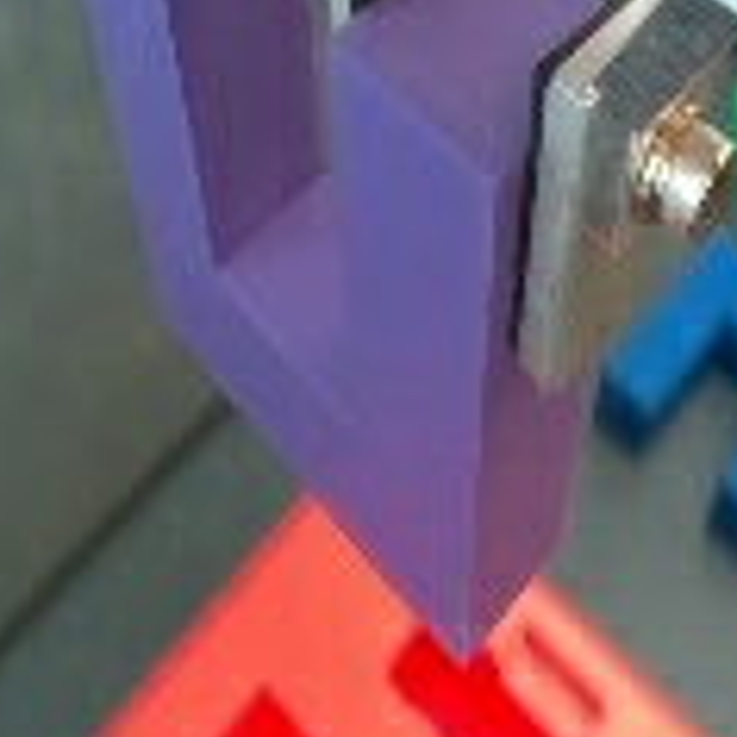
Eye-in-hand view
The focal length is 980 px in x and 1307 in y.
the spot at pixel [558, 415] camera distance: 175 mm
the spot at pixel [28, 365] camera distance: 448 mm
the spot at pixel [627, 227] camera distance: 123 mm
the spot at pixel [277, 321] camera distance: 204 mm
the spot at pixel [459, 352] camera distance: 146 mm
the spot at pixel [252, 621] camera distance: 386 mm
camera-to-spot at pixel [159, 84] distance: 188 mm
